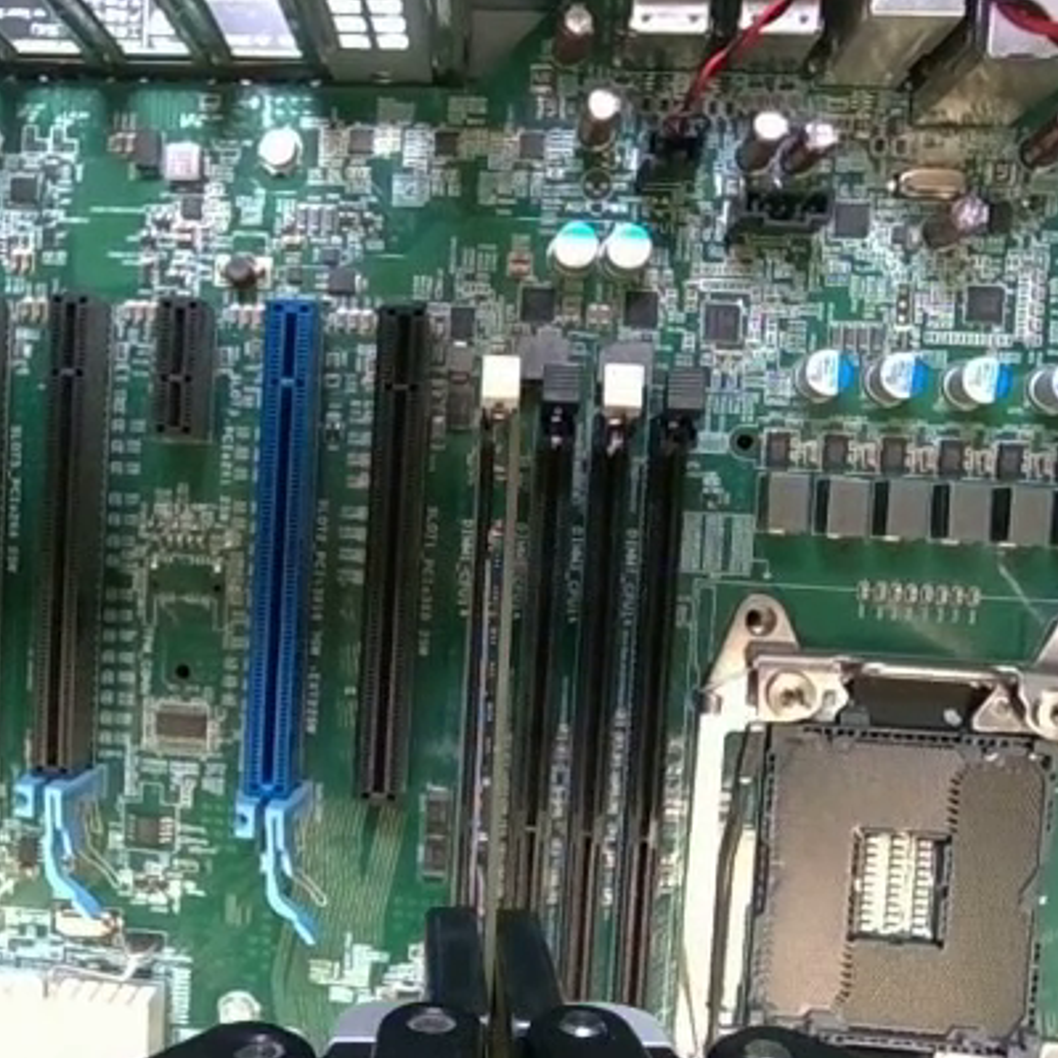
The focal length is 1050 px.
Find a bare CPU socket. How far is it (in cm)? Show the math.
Location: (894, 881)
Edges: (893, 1046), (907, 731)
Span in pixels = √((907 − 893)² + (1046 − 731)²) = 315 px
Physical span ≈ 5.9 cm
Depth = focal length × physical span ÷ span in pixels = 1050 × 5.9 ÷ 315 = 19.7 cm
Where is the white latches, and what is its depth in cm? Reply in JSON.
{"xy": [502, 380], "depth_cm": 17.7}
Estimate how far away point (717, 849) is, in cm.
19.3
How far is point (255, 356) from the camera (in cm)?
19.8
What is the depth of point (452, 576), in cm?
19.6
